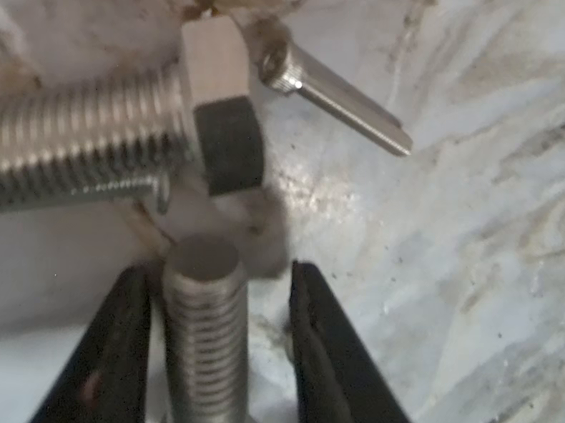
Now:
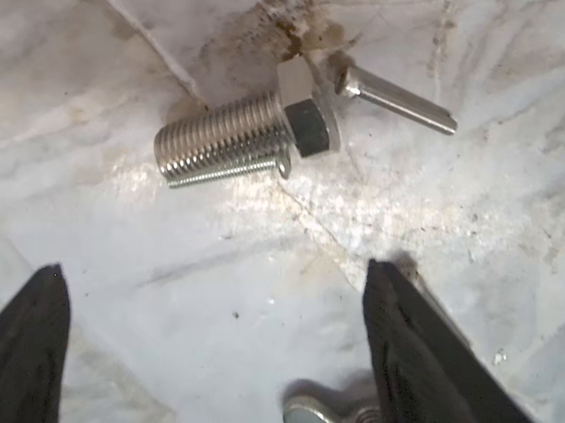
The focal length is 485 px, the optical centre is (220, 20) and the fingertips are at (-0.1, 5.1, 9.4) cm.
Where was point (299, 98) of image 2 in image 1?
[223, 92]
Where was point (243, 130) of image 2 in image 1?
[106, 134]
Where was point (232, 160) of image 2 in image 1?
[75, 183]
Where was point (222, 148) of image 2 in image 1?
[60, 161]
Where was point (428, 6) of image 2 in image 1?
out of view
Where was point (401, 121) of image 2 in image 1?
[339, 131]
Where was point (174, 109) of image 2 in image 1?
out of view
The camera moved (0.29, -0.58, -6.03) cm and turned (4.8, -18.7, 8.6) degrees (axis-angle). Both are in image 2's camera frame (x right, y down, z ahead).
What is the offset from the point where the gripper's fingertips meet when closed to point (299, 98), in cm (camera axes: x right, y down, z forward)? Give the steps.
Same point in image 1: (223, 92)
Lens distortion: small
Corrected for the turn = (223, 92) rotated by (-4.8, 18.7, -8.6) degrees = (404, 126)
Disparity in x = 404 - 299 = 105 px
Pixels from centre = 404 - 220 = 184 px
Depth = (focal length · move right - pixels from centre · move ahead) / disparity = (485 · 0.29 - 184 · (-6.03)) / 105 = (140.65 - (-1109.52)) / 105 = 1250.17 / 105 = 11.9 cm
Right of the camera = (x - centre x) · depth / focal length = (299 - 220) · 11.9 / 485 = 1.9 cm
Down from the camera = (y - centre y) · depth / focal length = (98 - 20) · 11.9 / 485 = 1.9 cm
Offset = (right, down, depth) - fingertips = (1.9, 1.9, 11.9) - (-0.1, 5.1, 9.4) = (2.0, -3.2, 2.5) cm
Between the fingers? no
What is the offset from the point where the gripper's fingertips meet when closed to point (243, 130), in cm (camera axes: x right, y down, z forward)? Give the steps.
Same point in image 1: (106, 134)
Lens distortion: small
Corrected for the turn = (106, 134) rotated by (-4.8, 18.7, -8.6) degrees = (287, 180)
Disparity in y = 180 - 130 = 50 px
Pixels from centre = 180 - 20 = 160 px
Depth = (focal length · move down - pixels from centre · move ahead) / disparity = (485 · (-0.58) - 160 · (-6.03)) / 50 = (-281.3 - (-964.8)) / 50 = 683.5 / 50 = 13.7 cm
Right of the camera ≈ 0.6 cm
Down from the camera ≈ 2.9 cm
Offset = (right, down, depth) - fingertips = (0.6, 2.9, 13.7) - (-0.1, 5.1, 9.4) = (0.7, -2.2, 4.3) cm
Between the fingers? no
